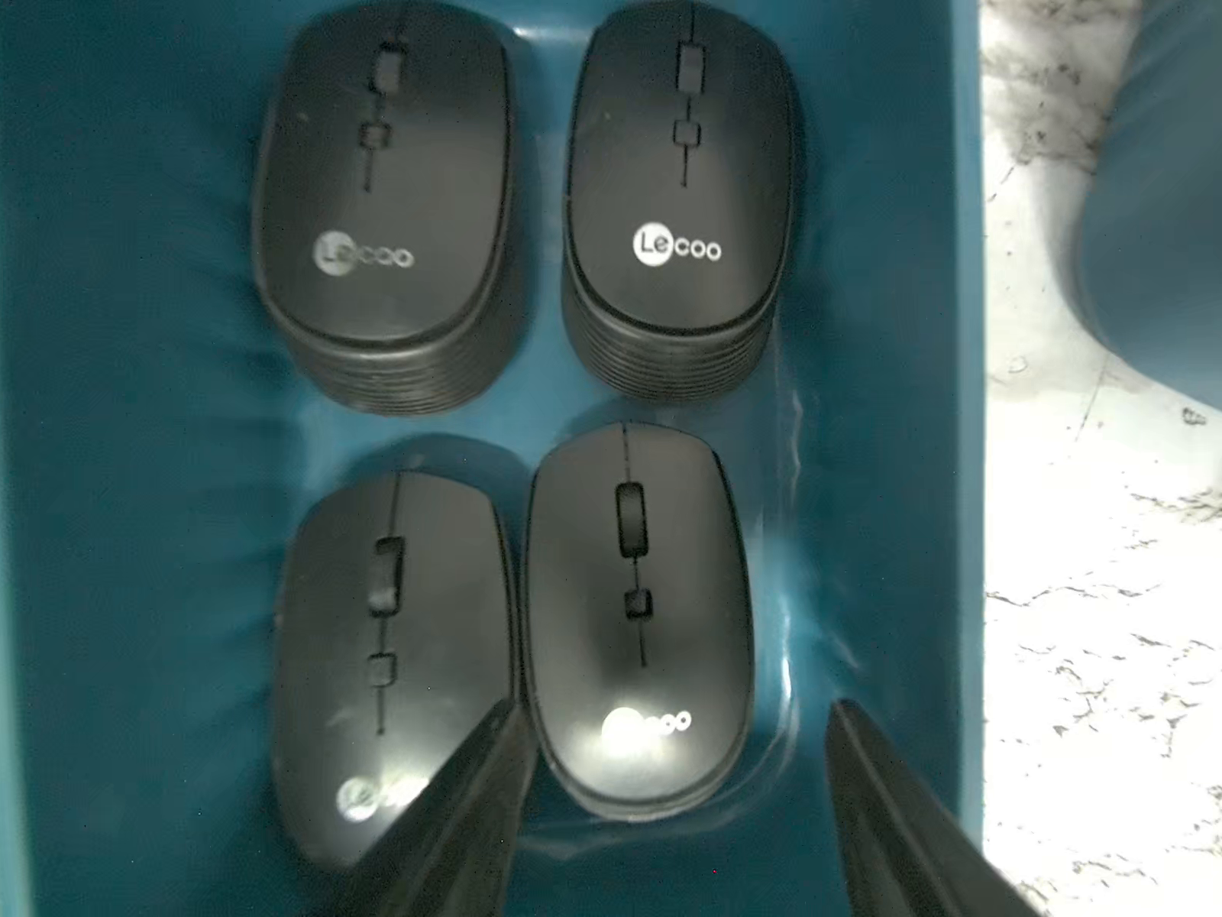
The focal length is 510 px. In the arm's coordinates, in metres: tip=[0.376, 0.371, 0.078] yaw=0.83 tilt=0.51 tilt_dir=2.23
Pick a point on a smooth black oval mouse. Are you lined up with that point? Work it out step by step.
Smooth black oval mouse: pixel (381, 208)
Where the gripper would land: (680, 703)
Gap right in the image ≈ -0.066 m
Gap up in the image ≈ 0.099 m
Image right, in the arm's axes = (cos(yaw), sin(yaw)) = (cos(0.83), sin(0.83)) = (0.675, 0.738)
Image up, in the arm's axes = (-sin(yaw), cos(yaw)) = (-0.738, 0.675)
Move = gap right * image right + gap up * image up = -0.066 * (0.675, 0.738) + 0.099 * (-0.738, 0.675) = (-0.118, 0.018) m
New position = tip + move = (0.376, 0.371) + (-0.118, 0.018) = (0.258, 0.389) m
Distance to move = sqrt((-0.118)^2 + 0.018^2) = 0.119 m
Lined up (within 0.02 m)? 0.119 >= 0.02, so no
